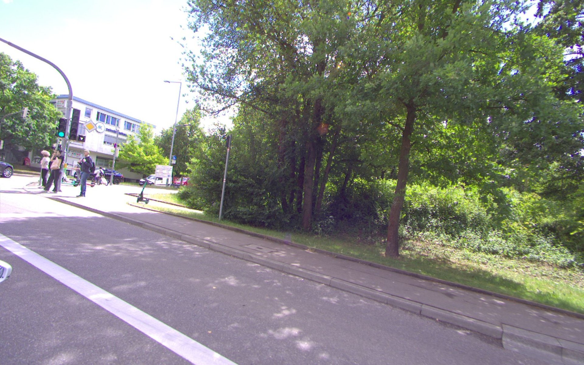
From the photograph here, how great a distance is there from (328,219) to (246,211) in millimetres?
4084

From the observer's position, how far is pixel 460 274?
7301 mm

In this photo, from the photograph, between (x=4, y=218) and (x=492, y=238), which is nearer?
(x=4, y=218)

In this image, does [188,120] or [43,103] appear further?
[43,103]

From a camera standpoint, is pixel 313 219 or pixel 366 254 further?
pixel 313 219

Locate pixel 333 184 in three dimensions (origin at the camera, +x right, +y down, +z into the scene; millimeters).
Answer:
(1879, -267, 14112)

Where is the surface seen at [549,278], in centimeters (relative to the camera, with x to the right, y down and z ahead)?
(729, 239, 853)

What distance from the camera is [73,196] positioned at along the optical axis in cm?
1246

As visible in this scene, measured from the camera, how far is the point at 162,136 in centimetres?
2952

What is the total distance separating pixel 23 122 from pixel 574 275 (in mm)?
44119

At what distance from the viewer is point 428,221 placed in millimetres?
12218

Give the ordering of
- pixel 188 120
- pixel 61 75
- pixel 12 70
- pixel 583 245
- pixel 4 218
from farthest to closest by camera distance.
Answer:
pixel 12 70, pixel 188 120, pixel 61 75, pixel 583 245, pixel 4 218

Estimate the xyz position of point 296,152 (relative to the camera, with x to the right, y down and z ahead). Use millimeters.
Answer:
(118, -1281, 10567)

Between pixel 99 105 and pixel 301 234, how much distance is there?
4650cm

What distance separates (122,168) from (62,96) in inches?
517

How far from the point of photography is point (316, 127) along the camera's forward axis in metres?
11.4

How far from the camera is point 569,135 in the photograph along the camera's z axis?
5.29 meters

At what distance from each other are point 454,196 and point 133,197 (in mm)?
18398

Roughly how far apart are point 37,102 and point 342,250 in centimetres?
4118

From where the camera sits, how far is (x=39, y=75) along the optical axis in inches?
1463

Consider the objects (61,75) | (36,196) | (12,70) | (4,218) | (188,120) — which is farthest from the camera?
(12,70)

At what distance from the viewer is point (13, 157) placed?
148 ft

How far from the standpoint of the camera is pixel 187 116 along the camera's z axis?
31.1 meters
